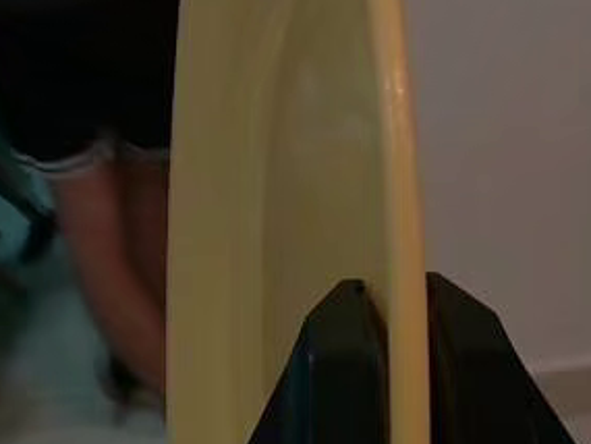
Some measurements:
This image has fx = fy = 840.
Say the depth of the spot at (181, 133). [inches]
8.3 inches
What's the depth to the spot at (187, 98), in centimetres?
20.8 centimetres
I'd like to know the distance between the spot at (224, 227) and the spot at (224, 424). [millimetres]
46 millimetres
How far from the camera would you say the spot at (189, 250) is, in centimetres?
20.7 centimetres
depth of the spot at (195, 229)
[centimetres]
20.5 centimetres
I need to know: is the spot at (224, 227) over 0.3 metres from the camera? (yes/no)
no
